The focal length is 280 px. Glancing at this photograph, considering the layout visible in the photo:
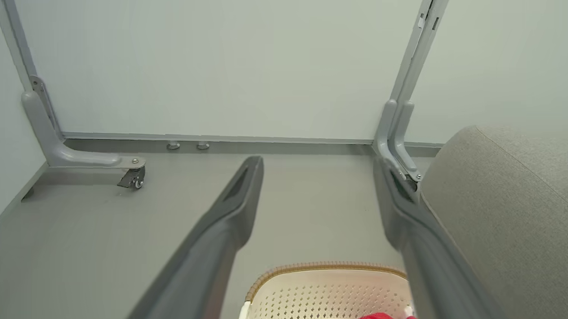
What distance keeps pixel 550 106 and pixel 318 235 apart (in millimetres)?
1067

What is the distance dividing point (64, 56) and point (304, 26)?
57.7 cm

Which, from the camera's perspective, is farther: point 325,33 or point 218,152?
point 218,152

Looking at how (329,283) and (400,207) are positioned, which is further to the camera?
(329,283)

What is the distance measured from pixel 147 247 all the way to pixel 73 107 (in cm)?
42.4

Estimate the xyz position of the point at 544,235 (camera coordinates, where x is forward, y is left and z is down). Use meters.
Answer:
(0.376, -0.396, 0.117)

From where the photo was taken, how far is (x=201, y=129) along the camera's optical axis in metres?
0.833

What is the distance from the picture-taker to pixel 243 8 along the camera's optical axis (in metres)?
0.654

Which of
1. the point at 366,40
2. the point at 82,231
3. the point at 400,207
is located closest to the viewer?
the point at 400,207

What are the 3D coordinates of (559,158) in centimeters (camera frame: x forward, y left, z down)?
(43.2, -48.7, -0.2)

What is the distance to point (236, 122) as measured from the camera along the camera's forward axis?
32.75 inches

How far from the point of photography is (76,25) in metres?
0.630

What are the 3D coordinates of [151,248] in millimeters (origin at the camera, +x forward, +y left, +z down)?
(622, 283, 191)

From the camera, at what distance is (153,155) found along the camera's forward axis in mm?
864

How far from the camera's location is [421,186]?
0.676 m

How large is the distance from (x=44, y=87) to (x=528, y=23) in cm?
136.0

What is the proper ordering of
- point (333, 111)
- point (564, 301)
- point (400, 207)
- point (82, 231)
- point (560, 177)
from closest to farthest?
point (400, 207) < point (564, 301) < point (560, 177) < point (82, 231) < point (333, 111)

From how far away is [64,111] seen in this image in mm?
742

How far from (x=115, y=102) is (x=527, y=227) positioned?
3.052 ft

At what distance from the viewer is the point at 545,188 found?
0.400m

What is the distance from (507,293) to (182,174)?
30.98 inches

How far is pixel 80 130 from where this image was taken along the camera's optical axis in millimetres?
780
